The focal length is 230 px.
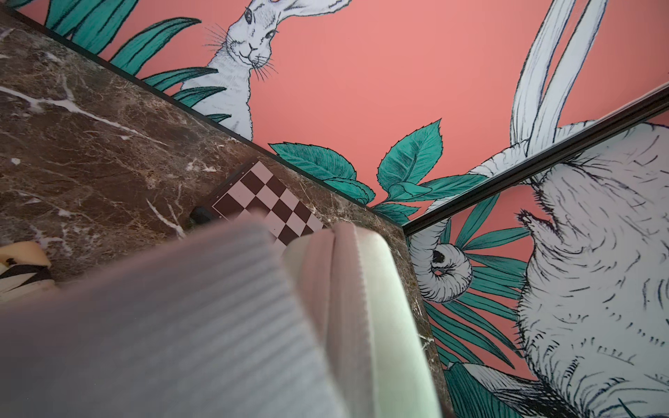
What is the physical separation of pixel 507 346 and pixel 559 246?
0.803 feet

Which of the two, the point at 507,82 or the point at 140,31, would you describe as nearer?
the point at 140,31

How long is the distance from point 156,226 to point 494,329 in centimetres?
72.1

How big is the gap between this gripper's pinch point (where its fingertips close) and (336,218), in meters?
0.44

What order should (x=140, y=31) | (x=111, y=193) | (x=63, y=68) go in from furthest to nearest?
(x=140, y=31), (x=63, y=68), (x=111, y=193)

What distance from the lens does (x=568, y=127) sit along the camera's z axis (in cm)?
54.0

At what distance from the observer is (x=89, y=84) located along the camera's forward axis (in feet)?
0.97

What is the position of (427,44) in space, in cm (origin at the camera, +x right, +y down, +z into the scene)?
(16.3, -24.5, 38.6)

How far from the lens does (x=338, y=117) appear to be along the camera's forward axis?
0.47 meters

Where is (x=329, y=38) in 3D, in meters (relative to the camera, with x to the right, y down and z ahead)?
(0.001, -0.242, 0.367)

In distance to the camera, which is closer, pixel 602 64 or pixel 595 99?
pixel 602 64

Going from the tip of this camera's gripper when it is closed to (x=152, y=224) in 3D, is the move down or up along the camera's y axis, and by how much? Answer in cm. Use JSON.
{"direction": "up", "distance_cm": 2.7}

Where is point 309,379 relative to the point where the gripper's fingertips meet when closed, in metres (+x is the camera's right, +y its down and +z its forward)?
(-0.005, -0.006, -0.033)

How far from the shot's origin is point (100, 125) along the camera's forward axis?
0.28 metres

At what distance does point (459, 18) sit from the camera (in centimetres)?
36.3

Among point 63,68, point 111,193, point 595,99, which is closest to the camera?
point 111,193

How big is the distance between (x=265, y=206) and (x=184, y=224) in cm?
11.0

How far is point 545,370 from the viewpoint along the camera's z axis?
1.585 ft

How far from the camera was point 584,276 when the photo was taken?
488 mm

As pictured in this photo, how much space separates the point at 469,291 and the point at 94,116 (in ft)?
2.68

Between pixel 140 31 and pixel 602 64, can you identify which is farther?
pixel 602 64

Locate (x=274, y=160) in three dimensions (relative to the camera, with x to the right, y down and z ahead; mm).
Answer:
(-110, -81, 477)

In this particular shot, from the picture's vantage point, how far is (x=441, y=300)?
0.68 m

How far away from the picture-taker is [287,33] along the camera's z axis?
1.181 feet

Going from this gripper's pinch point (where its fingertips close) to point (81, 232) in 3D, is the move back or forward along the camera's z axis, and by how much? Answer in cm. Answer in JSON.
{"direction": "forward", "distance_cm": 13.2}

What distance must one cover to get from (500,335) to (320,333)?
0.68 metres

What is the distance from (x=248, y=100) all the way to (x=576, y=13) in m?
0.56
